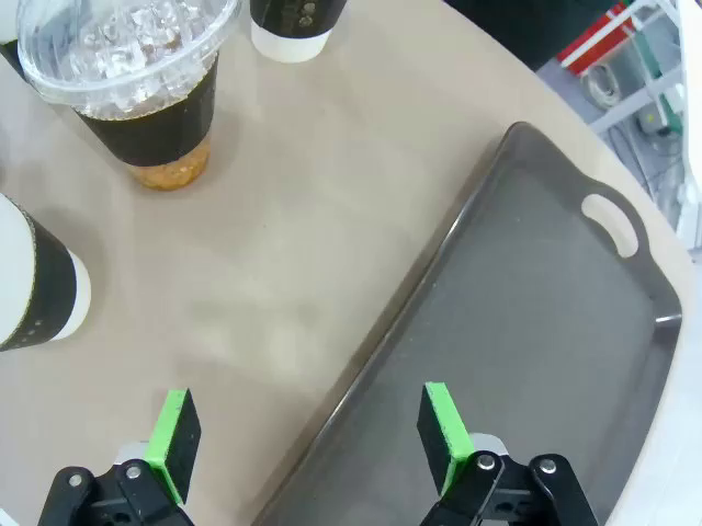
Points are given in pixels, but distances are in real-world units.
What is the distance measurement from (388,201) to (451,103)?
113 millimetres

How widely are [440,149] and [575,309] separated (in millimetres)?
180

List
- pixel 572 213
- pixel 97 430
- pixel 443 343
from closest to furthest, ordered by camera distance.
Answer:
pixel 97 430 < pixel 443 343 < pixel 572 213

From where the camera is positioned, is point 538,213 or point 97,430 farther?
point 538,213

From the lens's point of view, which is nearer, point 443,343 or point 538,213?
point 443,343

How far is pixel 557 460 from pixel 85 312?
0.841 feet

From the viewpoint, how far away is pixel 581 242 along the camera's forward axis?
1.056 ft

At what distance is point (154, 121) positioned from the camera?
0.460 feet

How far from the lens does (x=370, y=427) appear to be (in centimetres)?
24.7

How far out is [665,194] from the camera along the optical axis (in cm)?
185.6

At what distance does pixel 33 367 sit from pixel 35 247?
0.387ft

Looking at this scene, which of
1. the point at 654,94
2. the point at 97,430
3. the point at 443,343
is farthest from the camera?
the point at 654,94

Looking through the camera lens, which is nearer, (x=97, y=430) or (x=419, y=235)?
(x=97, y=430)

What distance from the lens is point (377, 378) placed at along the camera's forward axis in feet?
0.83

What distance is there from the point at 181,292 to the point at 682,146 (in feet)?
10.06

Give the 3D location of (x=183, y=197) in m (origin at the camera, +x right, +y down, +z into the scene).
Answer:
(-0.110, -0.050, 0.241)

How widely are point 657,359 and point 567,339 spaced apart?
142mm

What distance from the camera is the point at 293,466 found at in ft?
0.76

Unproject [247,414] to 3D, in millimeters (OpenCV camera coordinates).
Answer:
(-65, 88, 232)

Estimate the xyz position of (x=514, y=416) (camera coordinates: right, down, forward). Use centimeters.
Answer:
(12.6, 11.1, 27.6)

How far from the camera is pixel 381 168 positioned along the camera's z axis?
28.0cm

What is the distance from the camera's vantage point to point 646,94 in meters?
1.24

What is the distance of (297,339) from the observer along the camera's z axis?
24.7 cm
